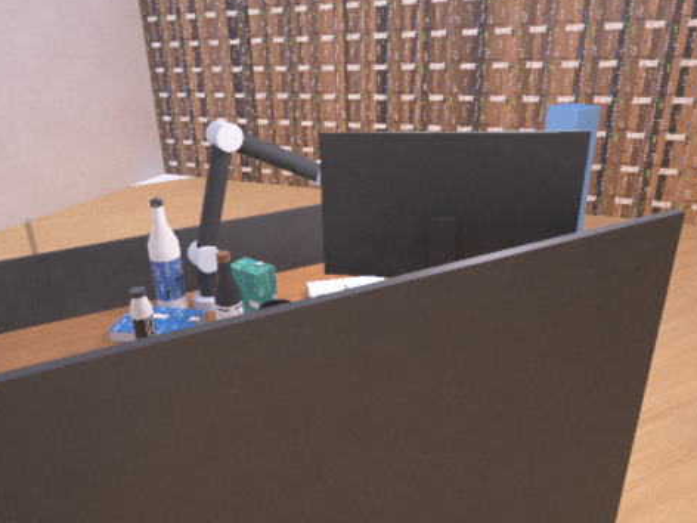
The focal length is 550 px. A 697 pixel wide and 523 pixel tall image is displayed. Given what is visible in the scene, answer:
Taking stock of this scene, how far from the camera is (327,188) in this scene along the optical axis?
1242 millimetres

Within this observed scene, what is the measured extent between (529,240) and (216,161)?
74.2 cm

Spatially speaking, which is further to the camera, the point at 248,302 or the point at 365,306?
the point at 248,302

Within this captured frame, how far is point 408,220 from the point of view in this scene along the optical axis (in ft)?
4.065

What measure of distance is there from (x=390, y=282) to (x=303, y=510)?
0.392 meters

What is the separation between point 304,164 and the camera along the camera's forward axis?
142.1cm

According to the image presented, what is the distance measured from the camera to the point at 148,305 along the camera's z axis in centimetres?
109.6

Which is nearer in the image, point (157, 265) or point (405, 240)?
point (405, 240)

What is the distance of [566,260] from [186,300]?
93.8 centimetres

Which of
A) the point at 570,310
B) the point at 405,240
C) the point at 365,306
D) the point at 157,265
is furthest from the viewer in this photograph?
the point at 157,265

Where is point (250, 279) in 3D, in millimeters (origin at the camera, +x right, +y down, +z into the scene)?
(-225, 42, 1254)

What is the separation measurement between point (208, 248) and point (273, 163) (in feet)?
0.889

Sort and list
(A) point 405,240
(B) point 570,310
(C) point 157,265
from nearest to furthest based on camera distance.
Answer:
(B) point 570,310
(A) point 405,240
(C) point 157,265

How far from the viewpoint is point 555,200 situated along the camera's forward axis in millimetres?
1168

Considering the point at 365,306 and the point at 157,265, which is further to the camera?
the point at 157,265

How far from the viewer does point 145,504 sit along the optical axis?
731mm

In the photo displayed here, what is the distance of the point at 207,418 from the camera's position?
2.401 ft

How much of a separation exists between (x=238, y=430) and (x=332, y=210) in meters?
0.620

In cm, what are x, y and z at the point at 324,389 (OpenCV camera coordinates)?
(-3.6, 18.7, 80.9)

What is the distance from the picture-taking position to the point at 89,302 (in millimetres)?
1665

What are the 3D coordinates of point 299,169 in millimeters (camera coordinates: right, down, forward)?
(-128, -237, 1419)

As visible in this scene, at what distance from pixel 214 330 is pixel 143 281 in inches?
44.85

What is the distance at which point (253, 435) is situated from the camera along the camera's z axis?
2.548 feet
